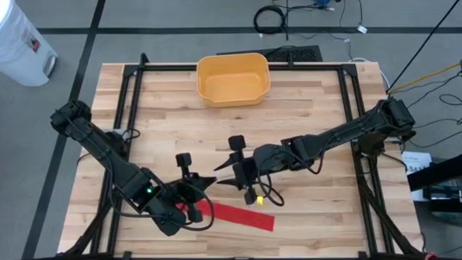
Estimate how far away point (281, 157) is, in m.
0.642
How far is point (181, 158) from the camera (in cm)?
71.1
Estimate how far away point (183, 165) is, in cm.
70.8
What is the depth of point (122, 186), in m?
0.603
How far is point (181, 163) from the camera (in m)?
0.714
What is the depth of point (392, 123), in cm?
67.3
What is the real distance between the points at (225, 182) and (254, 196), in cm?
8.7
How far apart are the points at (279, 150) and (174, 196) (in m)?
0.281
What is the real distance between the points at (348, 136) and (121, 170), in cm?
53.2
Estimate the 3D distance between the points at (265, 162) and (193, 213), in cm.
23.9
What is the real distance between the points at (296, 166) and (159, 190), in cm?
32.8
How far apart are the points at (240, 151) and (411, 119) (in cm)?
43.2
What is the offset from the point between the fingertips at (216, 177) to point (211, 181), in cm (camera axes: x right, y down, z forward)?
-1.3, 0.4, -2.1
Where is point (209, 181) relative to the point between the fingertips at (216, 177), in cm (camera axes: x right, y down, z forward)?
-1.8, 0.4, -2.2
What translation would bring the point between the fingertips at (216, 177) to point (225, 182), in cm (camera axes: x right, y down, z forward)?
2.8, 0.5, -2.6
